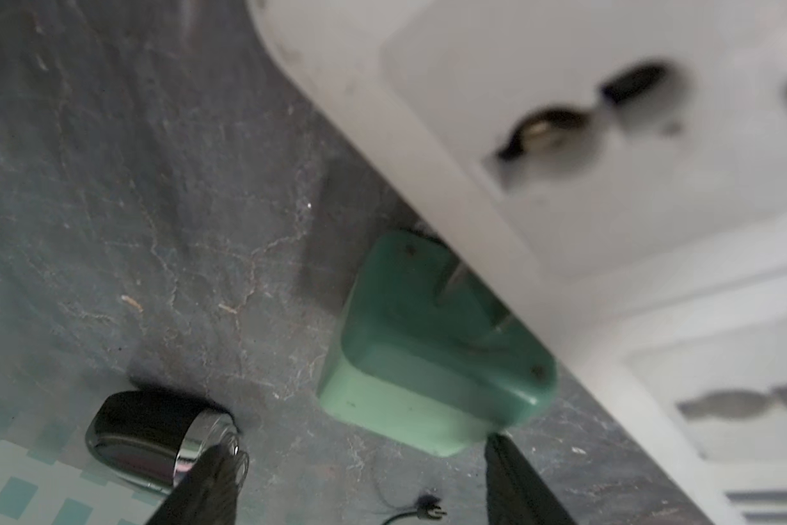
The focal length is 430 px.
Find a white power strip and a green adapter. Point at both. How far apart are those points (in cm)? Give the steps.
White power strip: at (649, 70), depth ≈ 3.6 cm
Green adapter: at (440, 371), depth ≈ 8.2 cm
Difference across the image ≈ 3.8 cm
Depth difference = 8.2 - 3.6 = 4.6 cm
Total distance = sqrt(difference across the image^2 + depth difference^2) = sqrt(3.8^2 + 4.6^2) = 6.0 cm
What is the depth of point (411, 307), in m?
0.083
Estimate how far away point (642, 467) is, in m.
0.145
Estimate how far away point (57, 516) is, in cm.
46.4
